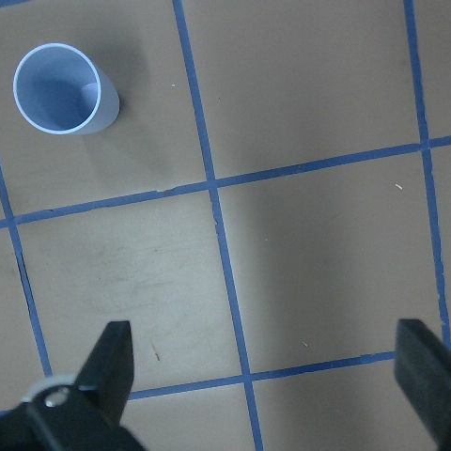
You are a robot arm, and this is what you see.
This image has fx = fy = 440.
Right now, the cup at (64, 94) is 40.7 cm from the gripper tips.
